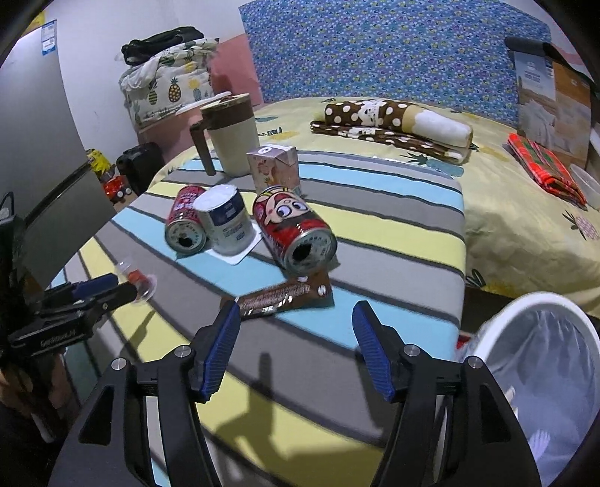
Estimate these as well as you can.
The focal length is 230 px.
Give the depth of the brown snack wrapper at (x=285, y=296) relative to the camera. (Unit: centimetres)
17.6
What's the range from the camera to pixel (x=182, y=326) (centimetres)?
18.1
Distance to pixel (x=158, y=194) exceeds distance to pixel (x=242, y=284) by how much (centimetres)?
19.9
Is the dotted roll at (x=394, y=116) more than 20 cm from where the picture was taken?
yes
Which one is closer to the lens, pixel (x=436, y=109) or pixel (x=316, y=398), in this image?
pixel (x=316, y=398)
